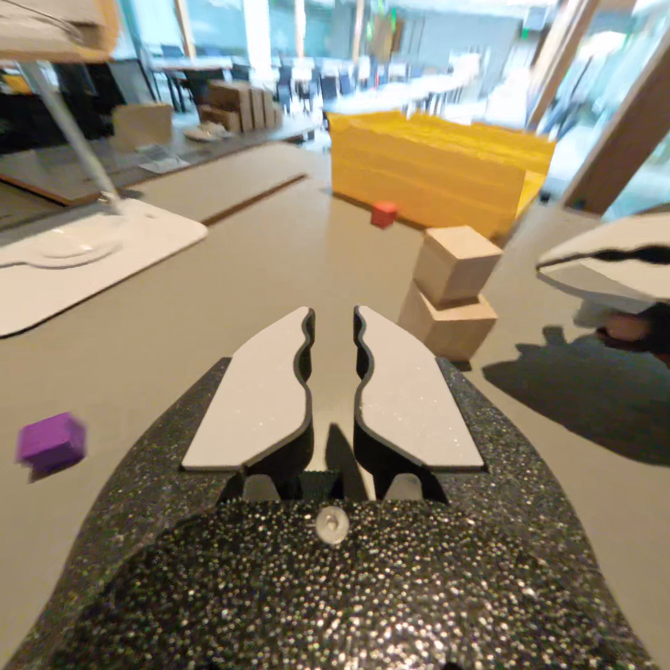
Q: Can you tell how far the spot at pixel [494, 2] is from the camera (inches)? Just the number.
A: 165.1
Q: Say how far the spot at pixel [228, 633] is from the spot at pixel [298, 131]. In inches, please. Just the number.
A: 121.9
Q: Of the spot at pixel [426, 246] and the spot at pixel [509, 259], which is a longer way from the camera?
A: spot at pixel [509, 259]
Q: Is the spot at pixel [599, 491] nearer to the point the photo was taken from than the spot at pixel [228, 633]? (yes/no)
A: No.
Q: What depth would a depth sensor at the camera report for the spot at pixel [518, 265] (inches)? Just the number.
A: 14.1
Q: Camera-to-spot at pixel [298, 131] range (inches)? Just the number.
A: 98.3
